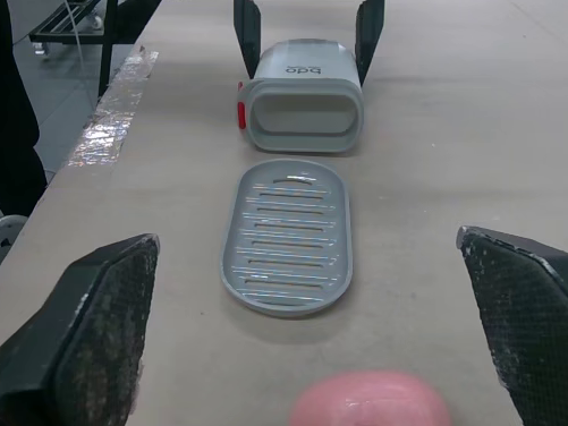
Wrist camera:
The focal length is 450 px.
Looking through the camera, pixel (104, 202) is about 24.4 cm away.
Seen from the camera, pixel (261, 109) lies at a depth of 27.0 cm.
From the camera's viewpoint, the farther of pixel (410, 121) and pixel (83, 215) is pixel (410, 121).
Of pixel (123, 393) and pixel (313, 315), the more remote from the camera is pixel (313, 315).
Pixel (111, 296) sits 7.3 cm from the camera.
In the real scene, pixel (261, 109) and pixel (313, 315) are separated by 13.4 cm, point to point.
